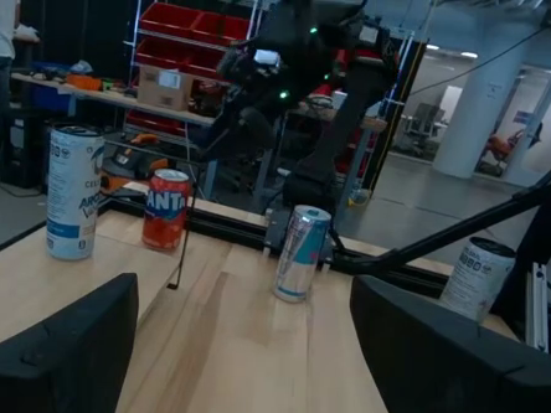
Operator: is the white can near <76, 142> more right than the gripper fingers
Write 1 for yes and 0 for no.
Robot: 0
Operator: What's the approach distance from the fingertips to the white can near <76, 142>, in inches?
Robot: The white can near <76, 142>: 13.5 inches.
